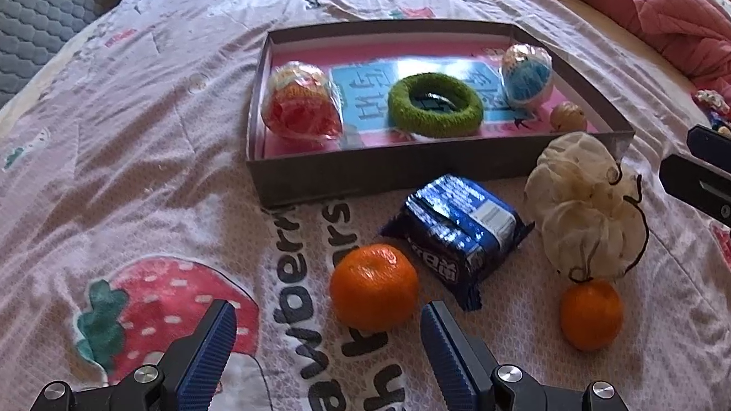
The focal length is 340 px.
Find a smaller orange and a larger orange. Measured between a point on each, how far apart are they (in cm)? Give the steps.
Smaller orange: pixel (590, 305), depth ≈ 12.6 cm
Larger orange: pixel (375, 281), depth ≈ 13.9 cm
Offset across the image ≈ 10.8 cm
Depth offset = 13.9 − 12.6 = 1.3 cm
Total distance = √(offset across the image² + depth offset²) = √(10.8² + 1.3²) = 10.9 cm
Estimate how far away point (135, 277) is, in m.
0.172
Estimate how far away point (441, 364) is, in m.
0.093
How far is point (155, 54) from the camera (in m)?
0.380
